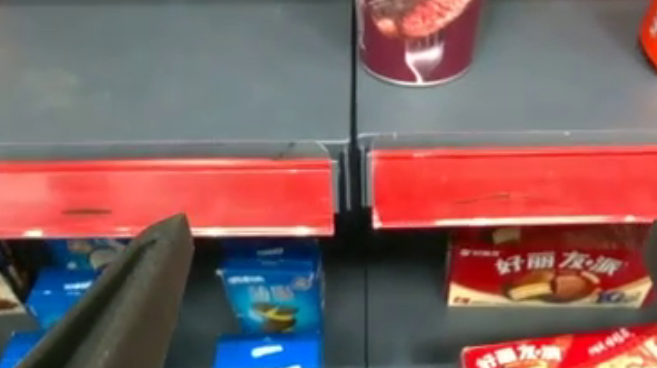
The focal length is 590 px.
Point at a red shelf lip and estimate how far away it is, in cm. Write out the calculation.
Location: (248, 197)
Edge pixels: (70, 160), (71, 234)
Size in the image = √((71 - 70)² + (234 - 160)²) = 74 px
Real size ≈ 3.7 cm
Distance from the camera = focal length · real size / size in the image = 590 · 3.7 / 74 = 29.5 cm
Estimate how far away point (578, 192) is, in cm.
29.5
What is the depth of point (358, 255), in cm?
72.4
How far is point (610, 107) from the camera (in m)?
0.30
